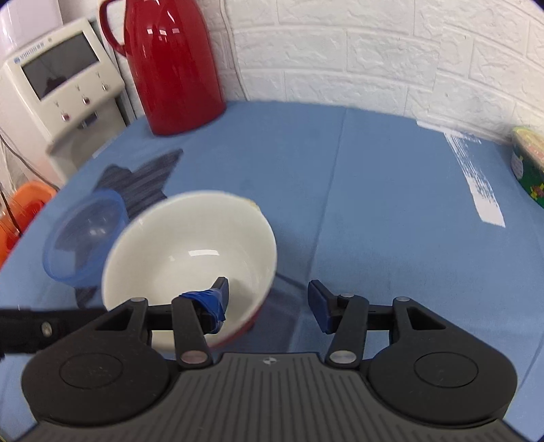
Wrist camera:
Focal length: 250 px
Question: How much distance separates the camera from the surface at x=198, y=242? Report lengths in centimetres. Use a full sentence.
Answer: The picture puts the surface at x=198, y=242 at a depth of 15.5 cm.

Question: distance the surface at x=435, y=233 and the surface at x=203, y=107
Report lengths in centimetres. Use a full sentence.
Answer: Measured point to point, the surface at x=435, y=233 and the surface at x=203, y=107 are 34.3 cm apart.

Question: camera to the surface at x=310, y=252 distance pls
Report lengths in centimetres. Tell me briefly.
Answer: The depth of the surface at x=310, y=252 is 19.2 cm.

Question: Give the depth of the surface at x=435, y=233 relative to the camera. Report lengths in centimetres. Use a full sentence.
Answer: In camera coordinates, the surface at x=435, y=233 has a depth of 18.8 cm.

